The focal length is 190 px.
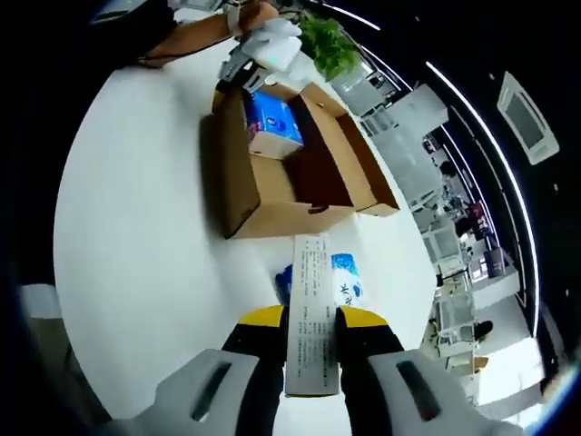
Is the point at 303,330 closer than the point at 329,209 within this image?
Yes

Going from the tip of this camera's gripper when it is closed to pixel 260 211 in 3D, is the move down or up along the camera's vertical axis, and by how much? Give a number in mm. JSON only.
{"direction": "up", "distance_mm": 65}

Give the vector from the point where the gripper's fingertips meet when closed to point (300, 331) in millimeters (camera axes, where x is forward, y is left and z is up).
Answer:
(-37, 13, -4)

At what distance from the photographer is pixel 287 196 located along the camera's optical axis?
32.4cm

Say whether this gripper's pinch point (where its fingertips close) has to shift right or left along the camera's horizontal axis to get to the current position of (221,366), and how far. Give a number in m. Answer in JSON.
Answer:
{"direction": "left", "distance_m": 0.042}

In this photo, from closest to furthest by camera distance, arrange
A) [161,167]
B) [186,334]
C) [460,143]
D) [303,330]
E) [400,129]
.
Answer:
[303,330] → [186,334] → [161,167] → [400,129] → [460,143]

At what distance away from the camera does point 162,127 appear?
0.678 feet

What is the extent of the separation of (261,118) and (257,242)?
0.658ft

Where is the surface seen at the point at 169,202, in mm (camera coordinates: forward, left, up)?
(185, 159, 23)

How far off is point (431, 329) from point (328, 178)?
3.341m

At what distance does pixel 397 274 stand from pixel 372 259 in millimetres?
134

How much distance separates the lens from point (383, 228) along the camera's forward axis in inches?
21.41

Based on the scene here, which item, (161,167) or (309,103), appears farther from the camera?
(309,103)

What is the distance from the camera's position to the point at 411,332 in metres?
0.428

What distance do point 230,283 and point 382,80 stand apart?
5.486m

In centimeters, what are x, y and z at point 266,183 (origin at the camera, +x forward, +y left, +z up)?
(30.4, 6.1, 6.1)

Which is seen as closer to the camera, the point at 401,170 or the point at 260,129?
the point at 260,129

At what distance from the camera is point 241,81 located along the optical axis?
0.246 meters

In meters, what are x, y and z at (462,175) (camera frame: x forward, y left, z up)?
(3.419, -3.895, 1.125)

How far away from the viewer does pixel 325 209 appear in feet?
0.746

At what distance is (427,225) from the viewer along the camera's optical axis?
2385 mm

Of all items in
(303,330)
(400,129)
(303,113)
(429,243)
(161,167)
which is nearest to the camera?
(303,330)

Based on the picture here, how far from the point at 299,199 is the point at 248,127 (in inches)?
6.20

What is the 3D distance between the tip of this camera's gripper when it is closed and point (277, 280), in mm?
125

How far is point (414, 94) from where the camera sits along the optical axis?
327.4 centimetres

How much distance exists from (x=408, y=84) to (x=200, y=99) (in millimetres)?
5157

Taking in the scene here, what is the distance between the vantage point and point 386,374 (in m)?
0.046
